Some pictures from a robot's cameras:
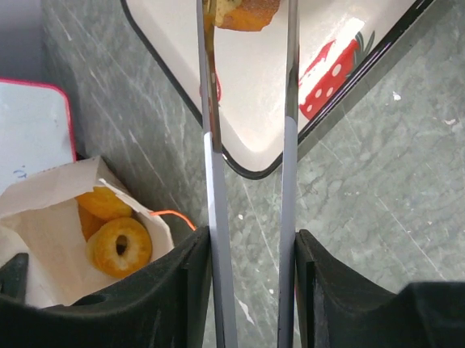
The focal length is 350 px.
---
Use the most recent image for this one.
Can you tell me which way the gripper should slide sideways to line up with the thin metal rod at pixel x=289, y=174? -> Right
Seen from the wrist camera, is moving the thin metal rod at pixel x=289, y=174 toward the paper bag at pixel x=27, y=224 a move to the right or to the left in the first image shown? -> Left
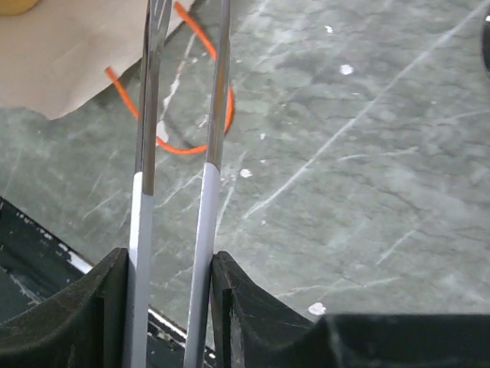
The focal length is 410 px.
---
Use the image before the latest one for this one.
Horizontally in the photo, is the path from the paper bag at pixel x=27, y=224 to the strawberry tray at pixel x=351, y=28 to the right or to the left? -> Right
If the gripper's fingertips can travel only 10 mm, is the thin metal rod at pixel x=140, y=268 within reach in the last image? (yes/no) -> No
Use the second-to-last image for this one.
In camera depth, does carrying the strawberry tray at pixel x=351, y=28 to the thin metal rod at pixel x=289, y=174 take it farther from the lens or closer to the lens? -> Closer
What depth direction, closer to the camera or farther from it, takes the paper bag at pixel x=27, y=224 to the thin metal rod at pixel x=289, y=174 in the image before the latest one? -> Closer
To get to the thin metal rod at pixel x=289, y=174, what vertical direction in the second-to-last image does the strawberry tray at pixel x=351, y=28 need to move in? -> Down
